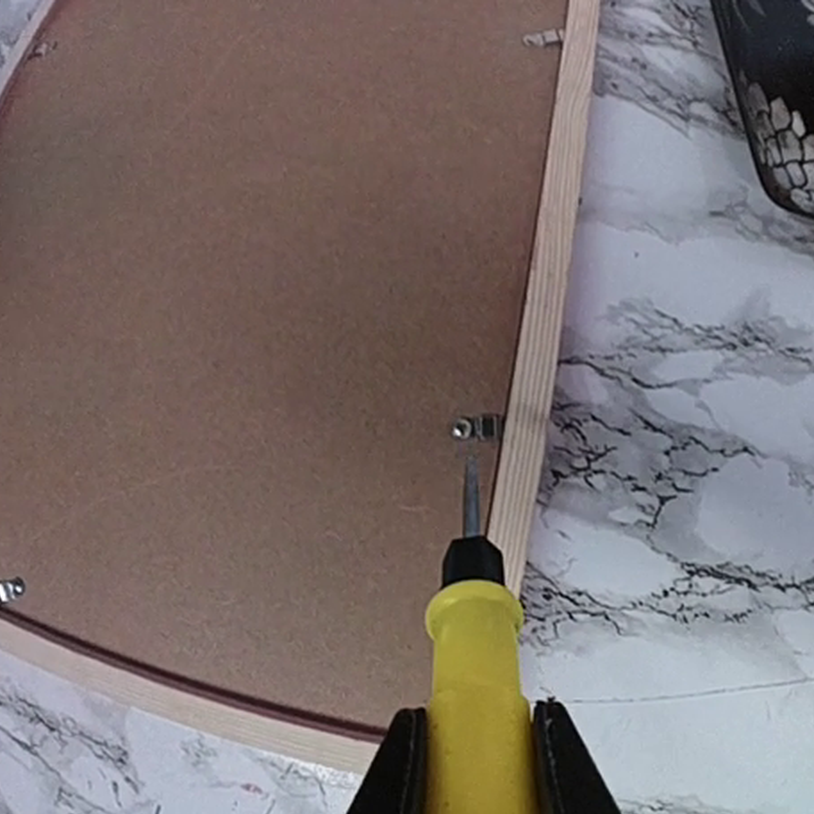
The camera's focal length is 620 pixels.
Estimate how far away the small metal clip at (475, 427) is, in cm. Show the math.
True size ≈ 1.7 cm
Edges: (452, 427), (502, 427)
Size in the image = 502 - 452 = 50 px
Depth = focal length × true size / size in the image = 620 × 1.7 / 50 = 21.1 cm
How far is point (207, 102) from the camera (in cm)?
23.9
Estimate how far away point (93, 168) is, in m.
0.237
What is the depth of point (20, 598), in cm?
20.8
